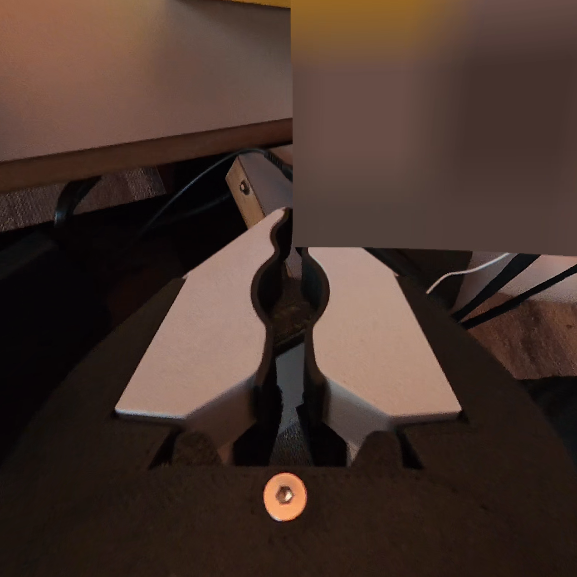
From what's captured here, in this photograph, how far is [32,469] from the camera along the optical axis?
62mm

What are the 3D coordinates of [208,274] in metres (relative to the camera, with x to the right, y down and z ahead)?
(-0.021, -0.005, 0.098)

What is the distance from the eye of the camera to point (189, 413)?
0.224 feet

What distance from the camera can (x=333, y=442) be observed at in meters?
0.222

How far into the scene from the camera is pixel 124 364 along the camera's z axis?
7.7 cm

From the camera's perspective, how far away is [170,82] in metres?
0.219

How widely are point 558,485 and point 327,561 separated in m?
0.037

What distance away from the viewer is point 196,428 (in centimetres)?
6.8

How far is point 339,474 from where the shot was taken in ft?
0.185

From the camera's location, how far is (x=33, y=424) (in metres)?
0.068

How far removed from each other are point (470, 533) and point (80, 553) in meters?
0.049

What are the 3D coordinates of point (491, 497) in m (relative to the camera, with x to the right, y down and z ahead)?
(0.030, 0.029, 0.057)

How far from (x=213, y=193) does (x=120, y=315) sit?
11.8 cm

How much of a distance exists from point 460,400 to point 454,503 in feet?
0.066

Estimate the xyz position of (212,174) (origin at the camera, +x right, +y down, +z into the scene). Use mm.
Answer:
(-62, -95, 289)

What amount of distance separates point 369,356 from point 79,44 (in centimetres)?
24.4

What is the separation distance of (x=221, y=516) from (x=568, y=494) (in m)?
0.050

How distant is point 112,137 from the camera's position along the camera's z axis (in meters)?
0.197
